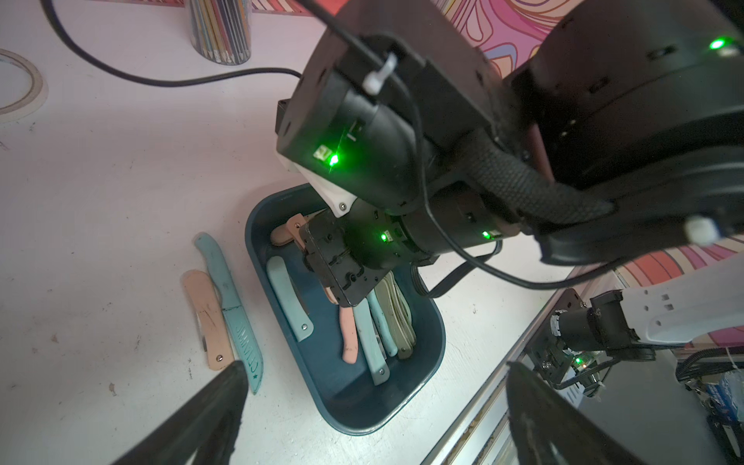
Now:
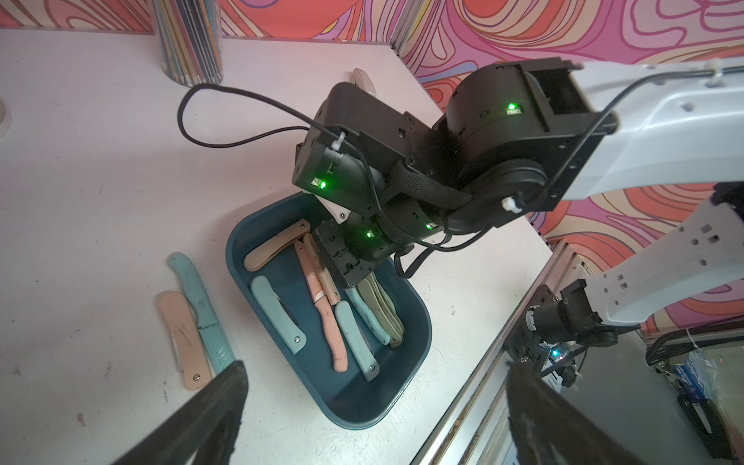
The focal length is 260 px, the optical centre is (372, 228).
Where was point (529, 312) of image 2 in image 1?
[554, 316]
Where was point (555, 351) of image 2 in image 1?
[578, 359]
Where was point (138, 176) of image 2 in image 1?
[167, 154]
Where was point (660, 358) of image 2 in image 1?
[692, 375]
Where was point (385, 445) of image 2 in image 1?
[400, 439]
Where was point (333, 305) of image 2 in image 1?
hidden
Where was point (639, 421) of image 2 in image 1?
[664, 439]
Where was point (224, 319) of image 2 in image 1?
[246, 302]
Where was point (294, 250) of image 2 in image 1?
hidden
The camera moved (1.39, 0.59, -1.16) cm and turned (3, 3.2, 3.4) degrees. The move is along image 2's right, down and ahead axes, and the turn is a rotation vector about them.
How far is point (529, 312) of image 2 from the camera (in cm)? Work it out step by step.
Same point in image 1: (554, 316)
Lens distortion: small
Without the rotation = (554, 316) rotated by (-3, -3.2, -3.4) degrees = (541, 317)
Disparity in x = 541 − 529 = 12 px
Pixels from centre = 541 − 372 = 169 px
Depth = (focal length × move right − pixels from centre × move ahead) ÷ disparity = (260 × 1.39 − 169 × (-1.16)) ÷ 12 = (361.4 − (-196.04)) ÷ 12 = 557.44 ÷ 12 = 46.5 cm
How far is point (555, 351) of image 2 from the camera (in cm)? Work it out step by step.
Same point in image 1: (578, 359)
Lens distortion: small, but non-square pixels can throw off triangulation
Depth ≈ 44.3 cm
